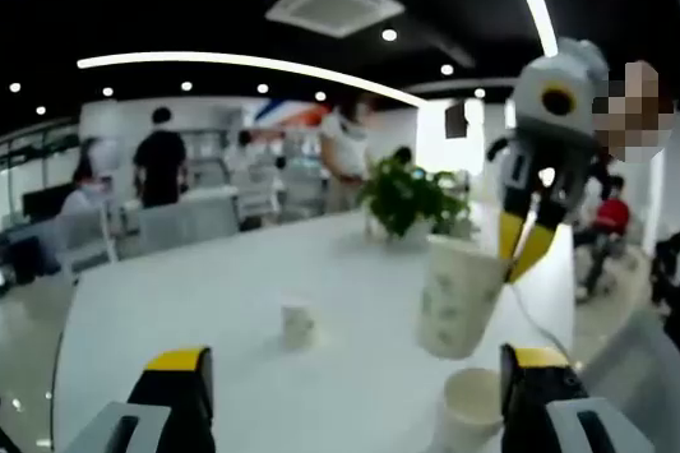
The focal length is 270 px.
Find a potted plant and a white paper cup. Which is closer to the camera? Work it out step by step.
Potted plant: pixel (405, 197), depth ~ 81.2 cm
White paper cup: pixel (470, 417), depth ~ 17.3 cm
Comparison: 17.3 < 81.2
Closer: white paper cup
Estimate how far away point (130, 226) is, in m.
0.82
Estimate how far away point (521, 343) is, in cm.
39.5
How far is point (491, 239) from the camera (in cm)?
104.3
